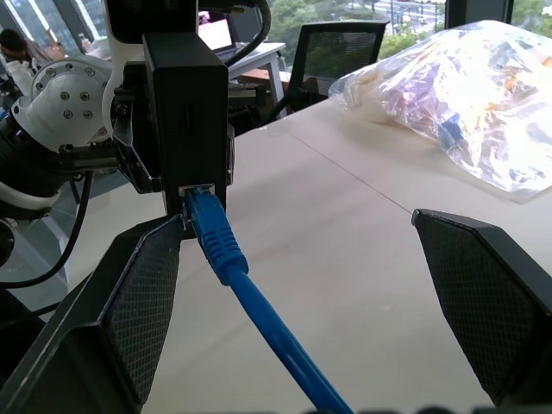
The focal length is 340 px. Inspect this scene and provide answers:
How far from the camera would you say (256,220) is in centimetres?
43.0

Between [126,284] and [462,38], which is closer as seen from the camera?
[126,284]

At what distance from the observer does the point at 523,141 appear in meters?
0.37

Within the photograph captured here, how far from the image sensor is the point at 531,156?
14.00 inches

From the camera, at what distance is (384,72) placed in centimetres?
53.5

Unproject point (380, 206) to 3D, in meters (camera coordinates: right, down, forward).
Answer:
(0.122, 0.000, 0.381)

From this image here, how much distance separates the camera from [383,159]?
1.484 ft

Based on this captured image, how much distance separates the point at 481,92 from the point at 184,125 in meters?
0.45

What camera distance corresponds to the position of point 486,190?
0.35 m

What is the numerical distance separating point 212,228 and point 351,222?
0.29 metres

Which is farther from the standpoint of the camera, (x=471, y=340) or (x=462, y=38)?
(x=462, y=38)

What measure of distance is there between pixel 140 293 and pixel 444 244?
0.07 meters

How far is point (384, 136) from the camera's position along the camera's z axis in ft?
1.63

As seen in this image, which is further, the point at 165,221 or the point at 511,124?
the point at 511,124

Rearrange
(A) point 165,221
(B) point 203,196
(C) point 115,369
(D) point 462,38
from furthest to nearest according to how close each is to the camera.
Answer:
1. (D) point 462,38
2. (B) point 203,196
3. (A) point 165,221
4. (C) point 115,369

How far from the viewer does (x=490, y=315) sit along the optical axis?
0.07 metres

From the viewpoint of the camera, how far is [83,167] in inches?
6.40

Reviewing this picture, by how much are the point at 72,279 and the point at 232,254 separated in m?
0.38

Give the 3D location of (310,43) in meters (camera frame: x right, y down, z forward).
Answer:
(0.144, -0.613, 1.275)

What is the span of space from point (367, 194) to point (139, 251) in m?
0.36

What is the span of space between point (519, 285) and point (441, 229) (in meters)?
0.03

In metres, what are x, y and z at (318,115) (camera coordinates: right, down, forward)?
(0.089, -0.173, 0.643)

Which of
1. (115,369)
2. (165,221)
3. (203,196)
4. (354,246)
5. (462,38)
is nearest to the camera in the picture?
(115,369)
